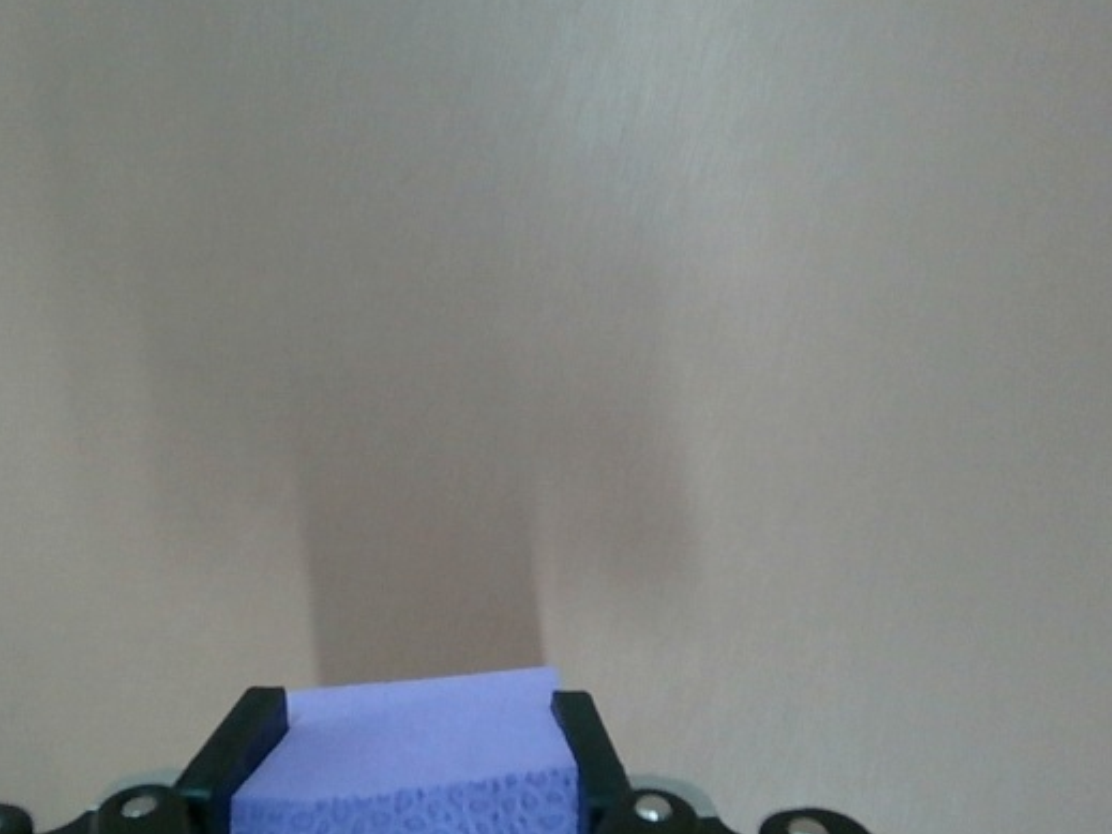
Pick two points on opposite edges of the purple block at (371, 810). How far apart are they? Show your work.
True size ≈ 5.1 cm
Opposite edges: (232, 810), (575, 810)
Apparent size = 575 − 232 = 343 px
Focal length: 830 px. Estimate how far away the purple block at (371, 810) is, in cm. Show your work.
Depth = focal length × true size ÷ apparent size = 830 × 5.1 ÷ 343 = 12.3 cm
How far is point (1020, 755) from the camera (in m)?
0.201
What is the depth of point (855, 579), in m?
0.210
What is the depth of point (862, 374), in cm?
21.3
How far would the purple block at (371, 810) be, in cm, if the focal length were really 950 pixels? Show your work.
Depth = focal length × true size ÷ apparent size = 950 × 5.1 ÷ 343 = 14.1 cm
